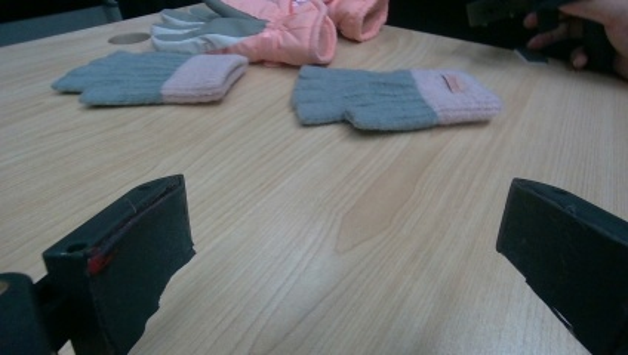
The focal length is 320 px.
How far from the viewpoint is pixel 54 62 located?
341 mm

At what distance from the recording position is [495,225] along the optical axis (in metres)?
0.17

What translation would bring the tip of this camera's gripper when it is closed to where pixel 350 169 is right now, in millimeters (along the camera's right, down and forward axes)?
(13, -13, 91)

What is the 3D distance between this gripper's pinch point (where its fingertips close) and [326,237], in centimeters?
5.4

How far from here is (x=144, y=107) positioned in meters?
0.27

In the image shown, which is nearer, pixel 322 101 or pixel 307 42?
pixel 322 101

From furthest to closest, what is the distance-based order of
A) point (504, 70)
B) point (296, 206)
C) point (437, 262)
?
point (504, 70) > point (296, 206) > point (437, 262)

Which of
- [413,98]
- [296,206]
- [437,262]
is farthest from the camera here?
[413,98]

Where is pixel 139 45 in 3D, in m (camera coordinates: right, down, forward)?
(-0.210, -0.160, 0.384)

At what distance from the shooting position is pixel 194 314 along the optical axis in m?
0.13

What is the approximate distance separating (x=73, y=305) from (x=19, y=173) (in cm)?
19.8

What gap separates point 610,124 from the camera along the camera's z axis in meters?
0.25

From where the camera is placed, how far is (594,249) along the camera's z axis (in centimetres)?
6.4

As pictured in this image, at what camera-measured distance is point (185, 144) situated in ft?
0.74

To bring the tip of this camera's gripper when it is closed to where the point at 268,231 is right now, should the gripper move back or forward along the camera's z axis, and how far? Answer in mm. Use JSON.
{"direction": "forward", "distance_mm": 51}

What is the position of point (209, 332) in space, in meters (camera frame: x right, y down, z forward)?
(-0.041, 0.060, 0.125)

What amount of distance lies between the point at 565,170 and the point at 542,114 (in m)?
0.08

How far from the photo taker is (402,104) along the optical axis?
0.817 feet

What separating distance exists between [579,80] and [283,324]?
1.230ft

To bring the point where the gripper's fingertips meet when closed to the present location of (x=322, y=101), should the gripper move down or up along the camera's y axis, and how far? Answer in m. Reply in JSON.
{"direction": "up", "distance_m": 0.068}

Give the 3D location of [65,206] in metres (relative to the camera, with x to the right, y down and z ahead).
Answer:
(-0.138, 0.016, 0.177)

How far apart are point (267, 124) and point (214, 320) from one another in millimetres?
152

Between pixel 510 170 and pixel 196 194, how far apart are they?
196 millimetres

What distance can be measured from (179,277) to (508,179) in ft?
0.64

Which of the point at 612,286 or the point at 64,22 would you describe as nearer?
the point at 612,286

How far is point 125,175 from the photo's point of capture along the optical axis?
19.8 centimetres

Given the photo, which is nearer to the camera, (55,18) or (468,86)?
(468,86)
